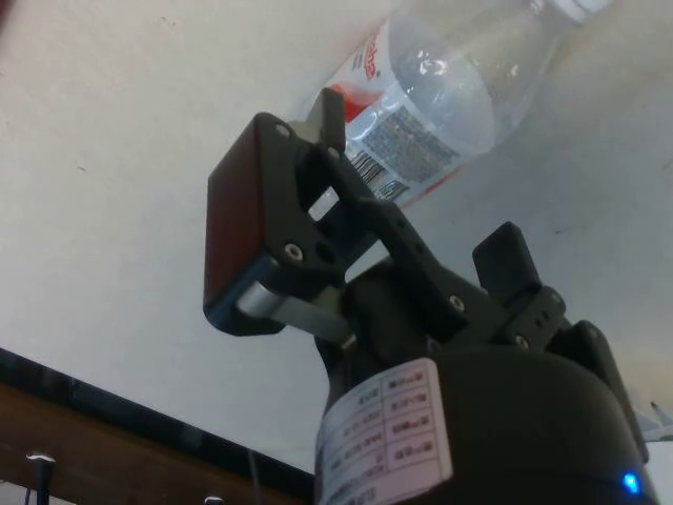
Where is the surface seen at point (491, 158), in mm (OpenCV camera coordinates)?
(80, -55, 333)

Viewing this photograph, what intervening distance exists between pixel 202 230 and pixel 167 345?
6.61 inches

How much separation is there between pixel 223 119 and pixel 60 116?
9.1 centimetres

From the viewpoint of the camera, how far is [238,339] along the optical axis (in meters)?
0.518

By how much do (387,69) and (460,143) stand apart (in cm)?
4.0

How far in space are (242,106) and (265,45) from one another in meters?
0.039

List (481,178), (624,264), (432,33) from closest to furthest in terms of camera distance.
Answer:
(432,33) → (481,178) → (624,264)

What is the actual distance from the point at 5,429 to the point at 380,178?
79.3 centimetres

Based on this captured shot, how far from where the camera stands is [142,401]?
638 millimetres

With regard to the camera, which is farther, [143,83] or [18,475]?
[18,475]

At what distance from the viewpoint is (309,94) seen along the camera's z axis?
0.315m

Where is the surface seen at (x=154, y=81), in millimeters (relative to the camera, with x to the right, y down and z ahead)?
(-92, -91, 321)

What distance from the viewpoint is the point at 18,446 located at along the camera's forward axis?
2.980 feet

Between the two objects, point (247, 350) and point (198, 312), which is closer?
point (198, 312)

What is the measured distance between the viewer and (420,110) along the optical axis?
24.2 cm

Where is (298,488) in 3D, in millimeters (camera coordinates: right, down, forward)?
(-58, 326, 931)

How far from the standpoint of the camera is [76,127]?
1.158ft

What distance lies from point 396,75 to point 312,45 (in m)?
0.070

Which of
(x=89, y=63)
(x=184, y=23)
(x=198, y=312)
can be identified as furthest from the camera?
(x=198, y=312)

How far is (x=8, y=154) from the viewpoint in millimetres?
376

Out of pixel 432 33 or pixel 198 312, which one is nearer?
pixel 432 33

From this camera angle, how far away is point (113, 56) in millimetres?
312

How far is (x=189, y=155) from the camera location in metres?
0.358
